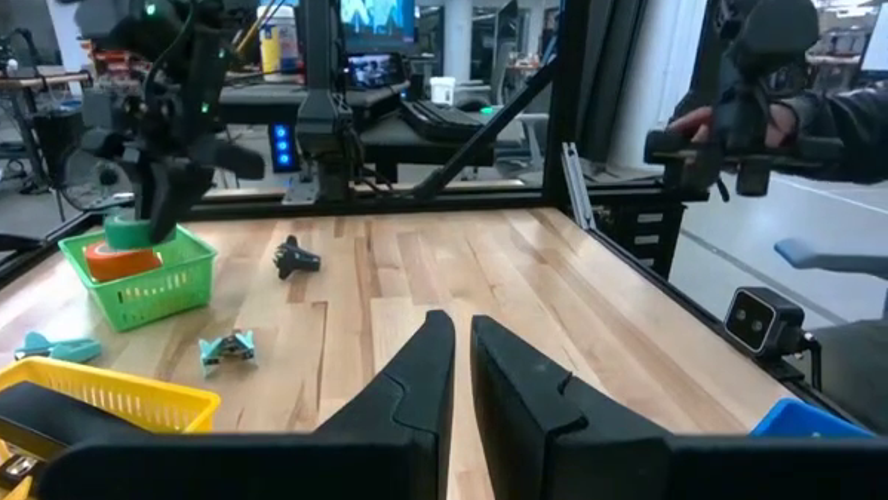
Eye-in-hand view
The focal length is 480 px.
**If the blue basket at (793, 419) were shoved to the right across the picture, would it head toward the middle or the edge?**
the edge

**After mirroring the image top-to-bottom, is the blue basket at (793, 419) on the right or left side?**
right

